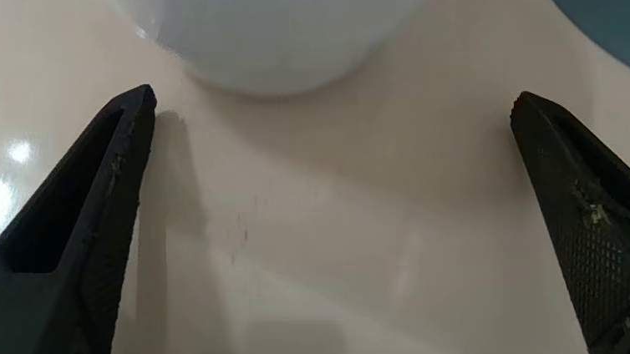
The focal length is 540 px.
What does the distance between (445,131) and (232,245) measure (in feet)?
0.178

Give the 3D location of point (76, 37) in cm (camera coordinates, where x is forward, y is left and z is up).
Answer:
(12.3, 5.6, 3.3)

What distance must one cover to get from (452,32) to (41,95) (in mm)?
98

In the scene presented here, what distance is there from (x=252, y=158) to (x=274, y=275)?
0.026 metres

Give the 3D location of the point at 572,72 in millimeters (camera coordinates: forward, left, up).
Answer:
(133, -63, 26)

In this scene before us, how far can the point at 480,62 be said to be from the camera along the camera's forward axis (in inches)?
5.18

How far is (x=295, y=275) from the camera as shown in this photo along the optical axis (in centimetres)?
11.6

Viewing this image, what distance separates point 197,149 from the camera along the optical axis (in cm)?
11.9

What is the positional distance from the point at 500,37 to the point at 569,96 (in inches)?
0.84

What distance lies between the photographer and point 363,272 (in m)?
0.117

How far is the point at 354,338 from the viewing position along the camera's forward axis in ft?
0.374

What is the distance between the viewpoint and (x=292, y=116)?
0.403ft

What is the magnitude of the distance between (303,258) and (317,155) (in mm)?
23

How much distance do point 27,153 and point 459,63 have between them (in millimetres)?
100

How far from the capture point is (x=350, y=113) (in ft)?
0.407

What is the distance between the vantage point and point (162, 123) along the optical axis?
11.9cm

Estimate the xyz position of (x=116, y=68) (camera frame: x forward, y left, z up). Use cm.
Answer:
(12.0, 4.5, 2.5)

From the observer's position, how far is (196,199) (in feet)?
0.383
